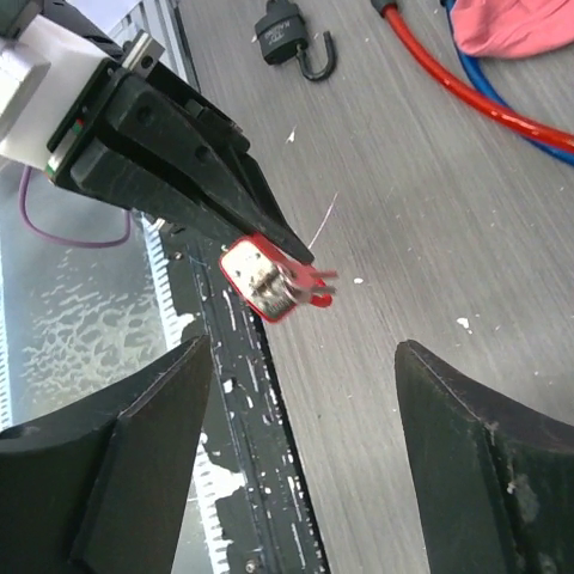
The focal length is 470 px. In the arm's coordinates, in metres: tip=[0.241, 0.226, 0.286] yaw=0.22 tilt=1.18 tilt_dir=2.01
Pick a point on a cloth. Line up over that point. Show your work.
Cloth: at (498, 29)
Going straight down, the gripper lands at: (463, 387)
Offset right in the image ~ 0.059 m
Offset up in the image ~ 0.304 m
Image right, in the arm's axes = (cos(yaw), sin(yaw)) = (cos(0.22), sin(0.22)) = (0.976, 0.218)
Image up, in the arm's axes = (-sin(yaw), cos(yaw)) = (-0.218, 0.976)
Move = offset right * image right + offset up * image up = 0.059 * (0.976, 0.218) + 0.304 * (-0.218, 0.976) = (-0.009, 0.310) m
New position = tip + move = (0.241, 0.226) + (-0.009, 0.310) = (0.232, 0.536) m
Distance to move = sqrt((-0.009)**2 + 0.310**2) = 0.310 m
Already lined up (within 0.02 m)? 0.310 >= 0.02, so no
